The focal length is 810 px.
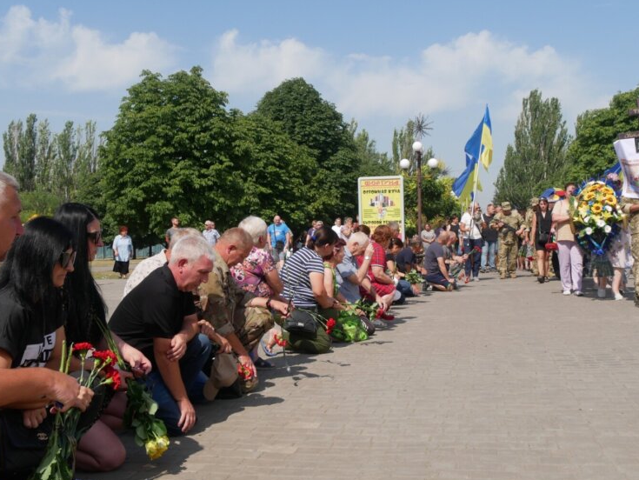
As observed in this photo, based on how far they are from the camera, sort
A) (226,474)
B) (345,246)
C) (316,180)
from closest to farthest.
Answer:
1. (226,474)
2. (345,246)
3. (316,180)

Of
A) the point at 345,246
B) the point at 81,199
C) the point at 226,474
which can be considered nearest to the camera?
the point at 226,474

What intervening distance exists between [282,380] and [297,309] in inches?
69.0

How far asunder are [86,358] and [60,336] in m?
0.20

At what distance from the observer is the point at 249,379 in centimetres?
739

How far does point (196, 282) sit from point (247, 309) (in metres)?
2.45

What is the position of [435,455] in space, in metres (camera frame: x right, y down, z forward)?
(0.76, 1.40, 5.28)

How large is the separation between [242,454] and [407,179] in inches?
1862

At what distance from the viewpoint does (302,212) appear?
56.4 meters

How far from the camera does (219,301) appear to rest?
718 centimetres

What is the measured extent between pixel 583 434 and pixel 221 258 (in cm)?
352

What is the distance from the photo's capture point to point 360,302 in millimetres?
12081

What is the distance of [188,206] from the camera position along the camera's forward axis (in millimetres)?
44256

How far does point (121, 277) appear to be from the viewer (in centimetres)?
2985

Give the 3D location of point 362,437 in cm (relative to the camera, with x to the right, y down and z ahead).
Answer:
(31, 141, 579)

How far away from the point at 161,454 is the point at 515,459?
2.24 metres

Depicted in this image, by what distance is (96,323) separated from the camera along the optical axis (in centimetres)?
517

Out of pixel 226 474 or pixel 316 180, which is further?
pixel 316 180

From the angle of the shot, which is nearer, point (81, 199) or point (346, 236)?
point (346, 236)

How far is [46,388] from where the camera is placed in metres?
3.63

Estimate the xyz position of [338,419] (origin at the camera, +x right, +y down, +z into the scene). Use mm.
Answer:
(151, 1415, 6375)

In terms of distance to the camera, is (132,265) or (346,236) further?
(132,265)

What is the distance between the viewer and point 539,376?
792 cm
